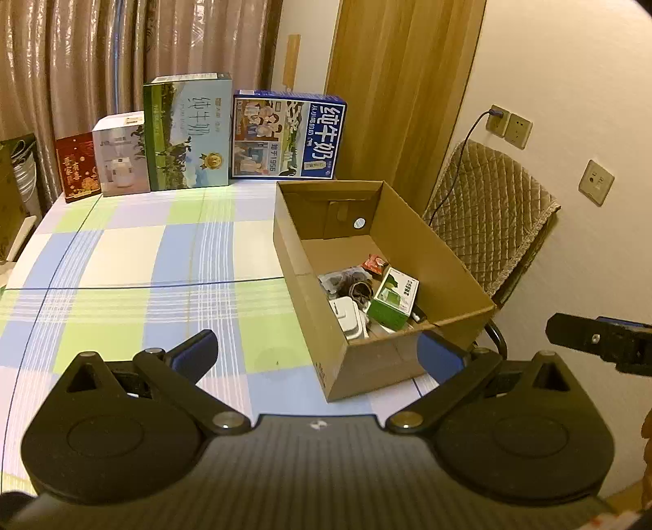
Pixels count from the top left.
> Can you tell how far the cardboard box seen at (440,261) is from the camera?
Its depth is about 43.1 centimetres.
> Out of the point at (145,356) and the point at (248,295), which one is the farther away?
The more distant is the point at (248,295).
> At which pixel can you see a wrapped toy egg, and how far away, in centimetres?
The camera can't see the wrapped toy egg from here.
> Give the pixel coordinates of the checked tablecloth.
(163,261)
